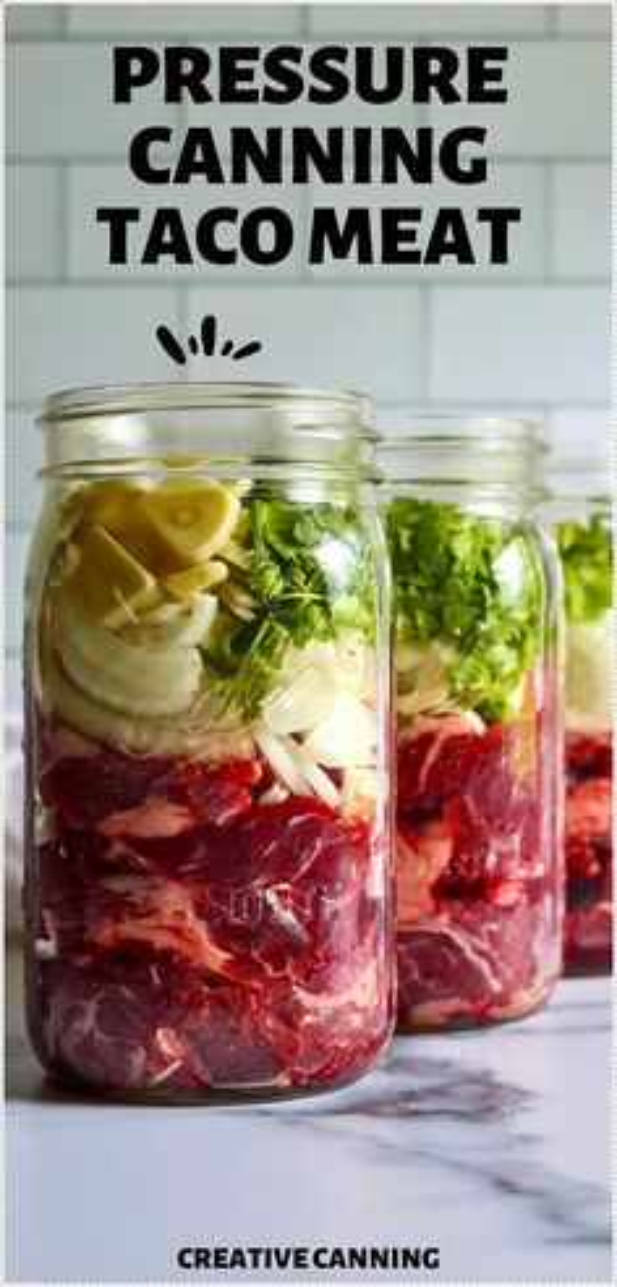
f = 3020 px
the jar rim near [205, 401] distance to camera (centimeters) ... 75.3
the wide-mouth mason jar near [205, 741] to the jar rim near [205, 401] straight line (centimeters) ... 8.7
camera depth of the wide-mouth mason jar near [205, 741] (centimeters) ... 73.2
distance from the point at [192, 835] to the point at [132, 969] (centimeters) ... 3.7
depth at the point at [435, 529] (centimeters) ... 81.6
range to the point at [542, 1081] (centimeters) ... 79.3
measured distance the point at [542, 1081] to the point at [435, 529] (centimeters) ... 15.0
